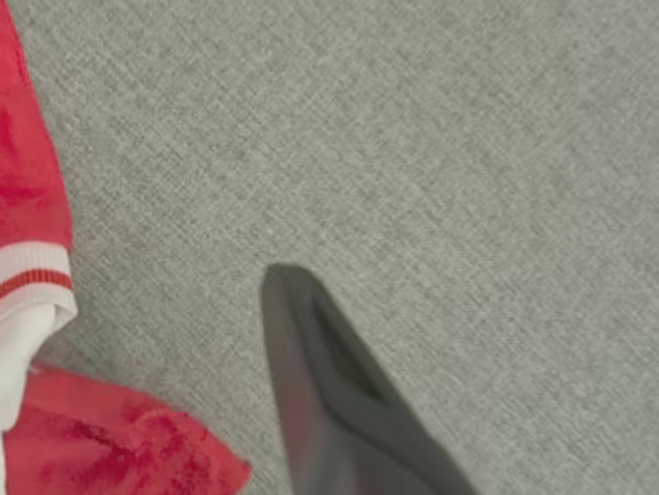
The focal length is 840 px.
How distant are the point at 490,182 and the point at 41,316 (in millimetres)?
123

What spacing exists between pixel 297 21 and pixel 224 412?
96mm

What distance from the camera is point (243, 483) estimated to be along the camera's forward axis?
0.616 feet

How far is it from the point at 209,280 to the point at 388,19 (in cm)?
8.1

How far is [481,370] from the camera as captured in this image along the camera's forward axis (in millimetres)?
227

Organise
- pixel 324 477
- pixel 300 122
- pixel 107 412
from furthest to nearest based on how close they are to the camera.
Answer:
pixel 300 122
pixel 107 412
pixel 324 477

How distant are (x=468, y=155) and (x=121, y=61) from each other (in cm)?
9.1

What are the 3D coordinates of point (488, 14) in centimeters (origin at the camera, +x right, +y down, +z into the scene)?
(3.9, -6.0, 23.5)

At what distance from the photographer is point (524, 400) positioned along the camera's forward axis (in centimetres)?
23.2

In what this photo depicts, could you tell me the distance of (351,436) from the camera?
8.6cm

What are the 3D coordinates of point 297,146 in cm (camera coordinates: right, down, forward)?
(-0.8, -2.4, 20.7)

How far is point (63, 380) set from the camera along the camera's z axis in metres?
0.172

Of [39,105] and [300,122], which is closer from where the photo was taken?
[39,105]

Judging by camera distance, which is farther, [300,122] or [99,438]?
[300,122]

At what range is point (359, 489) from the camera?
8.3 centimetres

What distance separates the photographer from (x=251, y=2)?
20.3 cm

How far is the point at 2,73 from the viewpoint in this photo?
0.170 metres

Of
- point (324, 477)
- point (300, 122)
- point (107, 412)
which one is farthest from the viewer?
point (300, 122)

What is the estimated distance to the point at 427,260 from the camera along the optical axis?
0.221 m

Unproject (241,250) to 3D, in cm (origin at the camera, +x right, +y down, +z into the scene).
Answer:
(-2.0, 0.1, 20.0)

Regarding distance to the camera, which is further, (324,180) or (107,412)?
(324,180)

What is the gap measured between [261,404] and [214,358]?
0.051 ft
